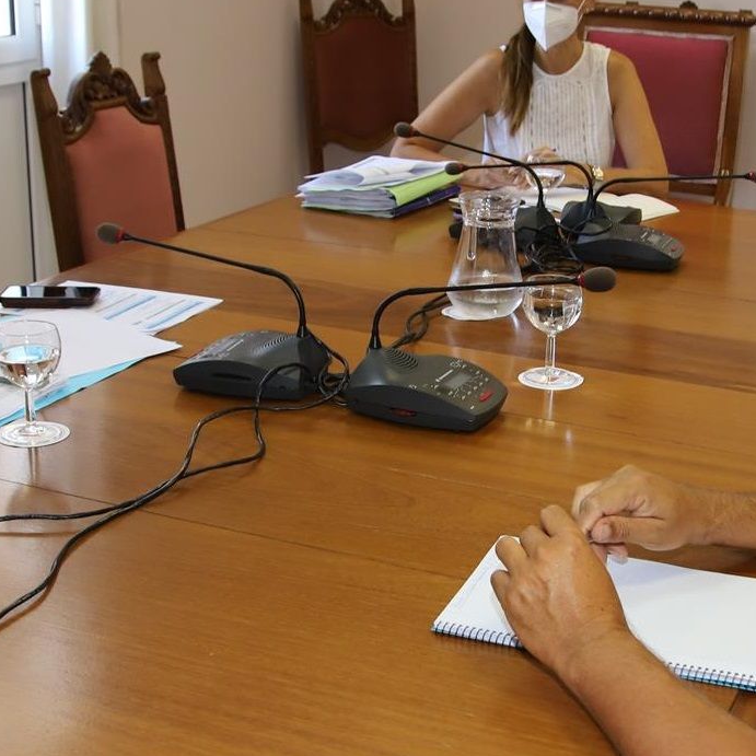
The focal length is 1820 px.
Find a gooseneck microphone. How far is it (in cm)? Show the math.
Pixel: (440, 373)
Endpoints: (355, 413), (615, 272)
Size in the image = √((615 - 355)² + (413 - 272)²) = 296 px
True size ≈ 25.3 cm
Depth = focal length · true size / size in the image = 1820 · 25.3 / 296 = 155.6 cm
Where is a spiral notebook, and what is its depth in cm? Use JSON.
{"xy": [671, 618], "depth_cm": 121.8}
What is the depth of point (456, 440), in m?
1.530
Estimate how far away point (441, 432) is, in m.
1.546
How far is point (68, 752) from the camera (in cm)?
105.4
